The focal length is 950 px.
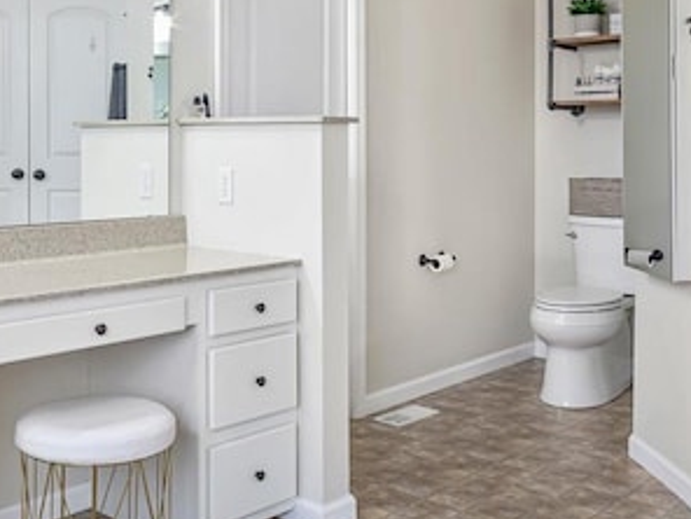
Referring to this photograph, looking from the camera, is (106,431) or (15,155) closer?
(106,431)

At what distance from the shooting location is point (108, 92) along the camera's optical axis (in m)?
2.89

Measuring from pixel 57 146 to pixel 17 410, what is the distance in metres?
0.78

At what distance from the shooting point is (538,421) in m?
4.03

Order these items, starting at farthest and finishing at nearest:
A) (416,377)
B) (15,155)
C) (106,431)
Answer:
(416,377)
(15,155)
(106,431)

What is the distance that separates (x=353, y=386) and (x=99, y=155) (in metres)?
1.61

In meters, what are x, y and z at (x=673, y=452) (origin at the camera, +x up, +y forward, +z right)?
(-0.62, 3.30, 1.07)

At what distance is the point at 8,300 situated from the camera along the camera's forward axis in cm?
211

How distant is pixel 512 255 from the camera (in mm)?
4904

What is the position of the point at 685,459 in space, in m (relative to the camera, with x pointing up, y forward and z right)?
(-0.62, 3.22, 1.08)

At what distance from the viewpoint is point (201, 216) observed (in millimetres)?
3087

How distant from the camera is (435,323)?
445 cm

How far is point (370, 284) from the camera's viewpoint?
406 cm

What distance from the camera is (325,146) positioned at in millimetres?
2733

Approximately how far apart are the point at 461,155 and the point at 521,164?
0.53 m

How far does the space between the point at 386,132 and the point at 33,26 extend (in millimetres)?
1774

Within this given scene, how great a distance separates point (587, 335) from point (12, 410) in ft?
7.76

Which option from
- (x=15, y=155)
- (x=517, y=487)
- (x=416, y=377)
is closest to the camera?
(x=15, y=155)

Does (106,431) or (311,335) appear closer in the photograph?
(106,431)

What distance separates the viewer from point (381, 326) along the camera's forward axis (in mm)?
4149

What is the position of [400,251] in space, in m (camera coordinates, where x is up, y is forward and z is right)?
(0.04, 4.22, 0.24)

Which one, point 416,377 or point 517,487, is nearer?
point 517,487

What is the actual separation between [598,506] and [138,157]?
1.82m
